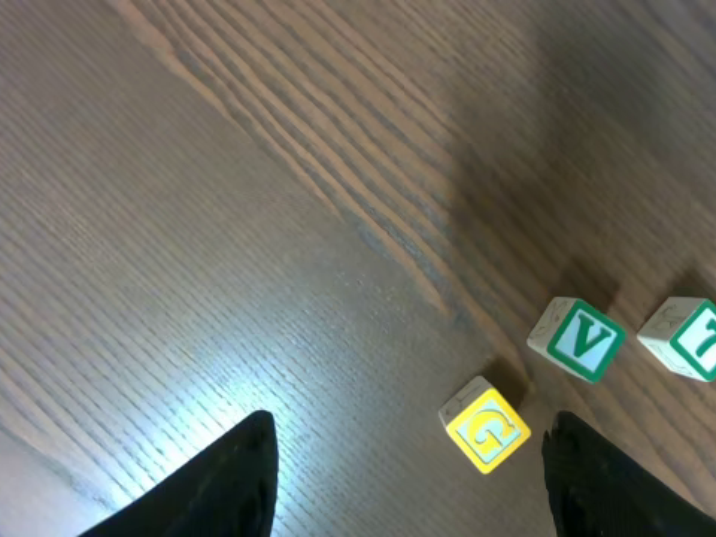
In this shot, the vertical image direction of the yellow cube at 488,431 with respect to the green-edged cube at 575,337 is down.
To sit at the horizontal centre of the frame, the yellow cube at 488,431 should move left.
